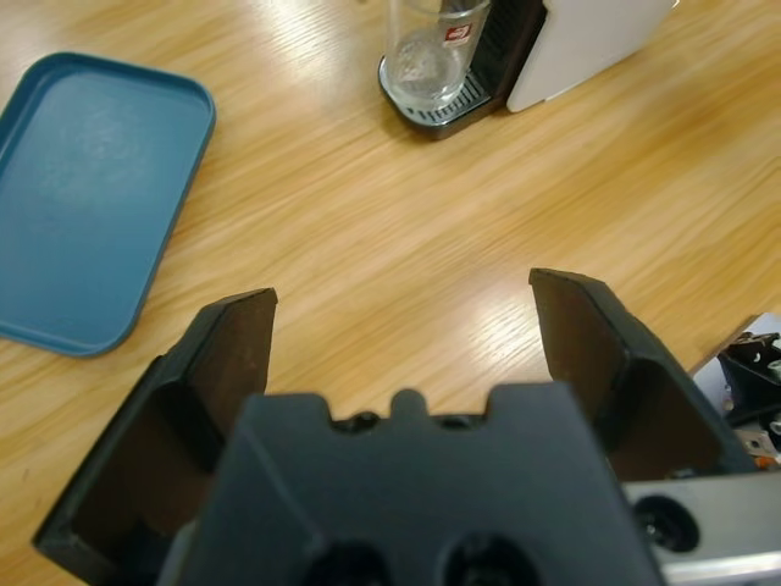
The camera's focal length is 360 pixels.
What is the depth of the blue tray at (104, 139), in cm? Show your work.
True size ≈ 24.2 cm
Edge pixels: (39, 345), (124, 63)
Apparent size = sqrt((124 - 39)^2 + (345 - 63)^2) = 295 px
Depth = focal length * true size / apparent size = 360 * 24.2 / 295 = 29.5 cm
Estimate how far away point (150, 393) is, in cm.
7.1
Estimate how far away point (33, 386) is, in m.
0.257
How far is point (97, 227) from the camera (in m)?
0.281
